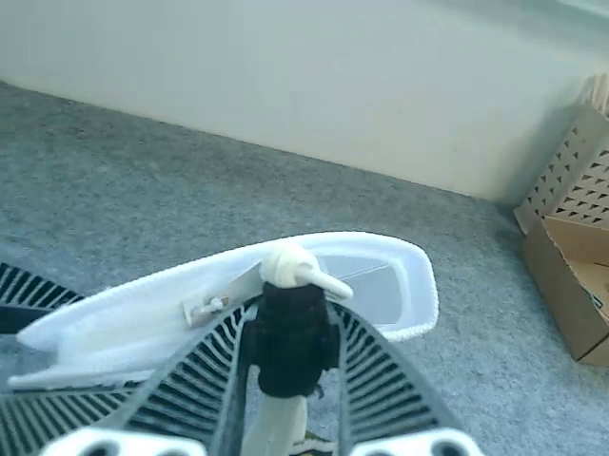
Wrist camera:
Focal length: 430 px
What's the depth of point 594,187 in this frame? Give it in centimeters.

Relative to the camera, point 594,187 sits at a depth of 51.5 cm.

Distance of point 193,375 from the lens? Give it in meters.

Point 193,375 has a depth from the camera of 0.093 m.

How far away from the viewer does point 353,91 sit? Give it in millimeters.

In this image, the depth of point 353,91 is roughly 538 mm.

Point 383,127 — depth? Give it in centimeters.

In camera coordinates, point 383,127 has a depth of 56.9 cm.

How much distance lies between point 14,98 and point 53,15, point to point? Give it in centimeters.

Going straight from point 14,98 to point 53,15 covers 11.2 cm.

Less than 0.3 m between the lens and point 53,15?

No

